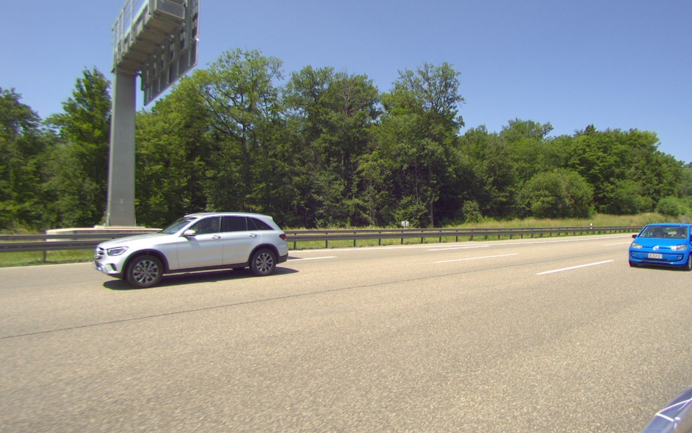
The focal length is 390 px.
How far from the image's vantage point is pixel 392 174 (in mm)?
60547

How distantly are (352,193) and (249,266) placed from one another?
52.3m

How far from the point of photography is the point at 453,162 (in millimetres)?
61937

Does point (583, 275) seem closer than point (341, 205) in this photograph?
Yes

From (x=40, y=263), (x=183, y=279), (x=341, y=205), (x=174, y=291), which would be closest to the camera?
(x=174, y=291)

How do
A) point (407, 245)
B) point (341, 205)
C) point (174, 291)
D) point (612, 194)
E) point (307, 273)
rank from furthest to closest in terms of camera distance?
1. point (612, 194)
2. point (341, 205)
3. point (407, 245)
4. point (307, 273)
5. point (174, 291)

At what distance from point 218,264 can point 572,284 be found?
847 centimetres

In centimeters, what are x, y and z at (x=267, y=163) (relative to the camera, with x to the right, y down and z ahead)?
(-1014, -658, 5103)

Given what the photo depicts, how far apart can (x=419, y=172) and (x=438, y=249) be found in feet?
126

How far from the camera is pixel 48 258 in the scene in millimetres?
14561

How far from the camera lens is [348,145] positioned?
202 feet

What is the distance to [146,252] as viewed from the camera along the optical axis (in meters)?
8.92

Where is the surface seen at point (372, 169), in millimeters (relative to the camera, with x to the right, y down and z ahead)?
(3878, -6756, 58096)

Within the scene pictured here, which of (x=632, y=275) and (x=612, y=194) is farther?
(x=612, y=194)

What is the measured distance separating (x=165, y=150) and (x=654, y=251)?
2059 inches

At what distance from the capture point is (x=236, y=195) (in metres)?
51.2

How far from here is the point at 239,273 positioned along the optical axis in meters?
10.9

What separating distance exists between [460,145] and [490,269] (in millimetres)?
63761

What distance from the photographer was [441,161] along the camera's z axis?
5579cm

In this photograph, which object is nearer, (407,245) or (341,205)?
(407,245)

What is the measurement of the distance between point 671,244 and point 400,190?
49292 millimetres

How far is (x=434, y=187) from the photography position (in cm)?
5677

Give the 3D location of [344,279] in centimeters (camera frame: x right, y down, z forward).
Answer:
(-2, 150, 960)
